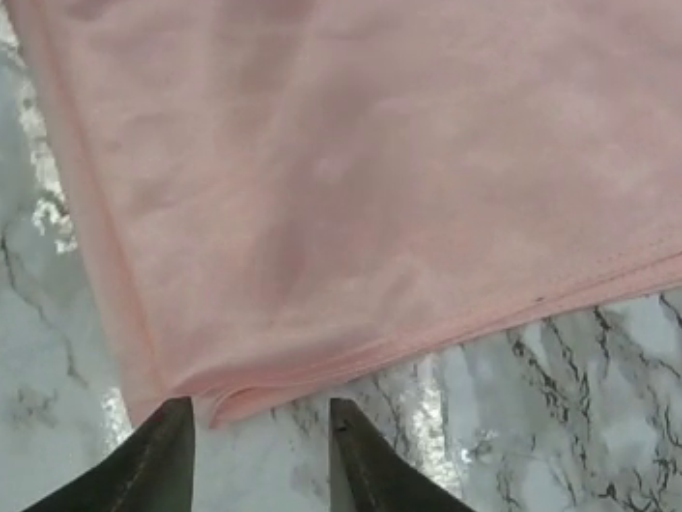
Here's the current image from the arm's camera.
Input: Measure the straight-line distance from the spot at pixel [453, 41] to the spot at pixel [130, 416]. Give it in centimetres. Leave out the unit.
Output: 15.0
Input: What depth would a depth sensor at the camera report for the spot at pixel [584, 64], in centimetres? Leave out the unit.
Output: 23.4
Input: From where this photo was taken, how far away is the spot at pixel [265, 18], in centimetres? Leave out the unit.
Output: 23.0
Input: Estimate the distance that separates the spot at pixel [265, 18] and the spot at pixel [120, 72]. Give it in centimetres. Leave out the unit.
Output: 4.6
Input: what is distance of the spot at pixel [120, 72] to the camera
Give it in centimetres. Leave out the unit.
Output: 22.8
